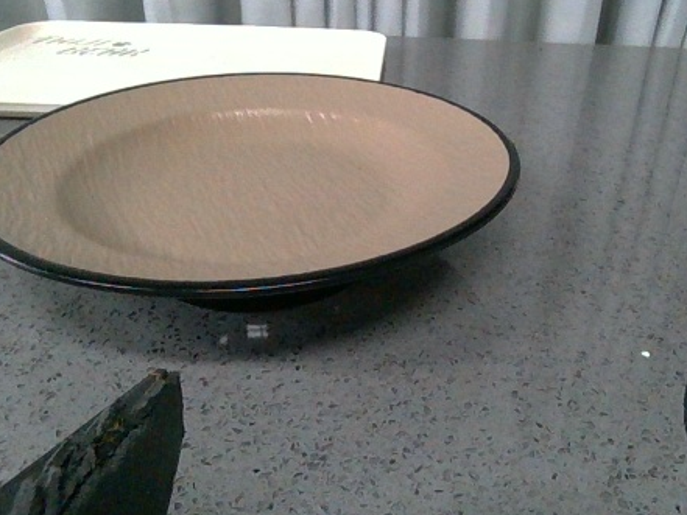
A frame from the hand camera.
The distance between the camera and the bare plate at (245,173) comes out to 308 millimeters.
The horizontal offset in the image from the tool tip to the bare plate is 70 millimeters left.
